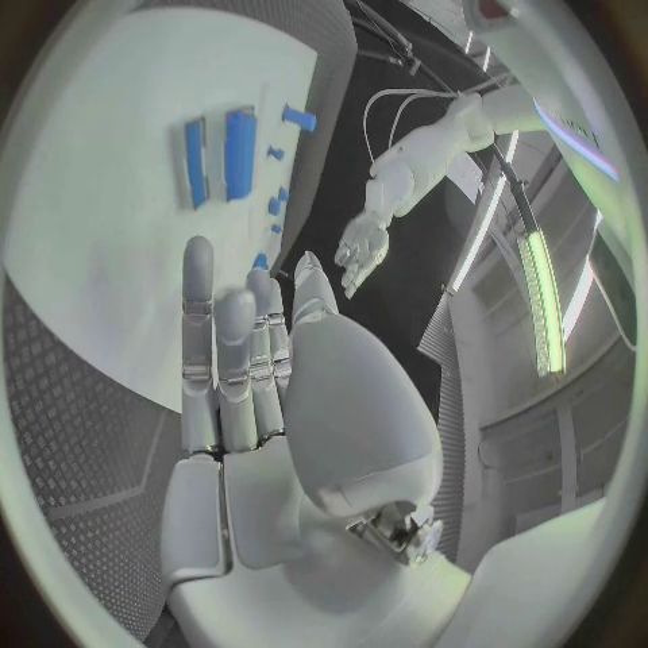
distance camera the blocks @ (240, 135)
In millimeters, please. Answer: 101 millimetres.
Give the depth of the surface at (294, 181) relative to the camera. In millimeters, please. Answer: Estimated at 381 millimetres.
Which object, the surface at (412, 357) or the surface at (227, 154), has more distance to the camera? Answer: The surface at (412, 357) is further away.
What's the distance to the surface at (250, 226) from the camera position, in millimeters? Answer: Roughly 244 millimetres.
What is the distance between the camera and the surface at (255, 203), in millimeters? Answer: The depth is 228 millimetres.
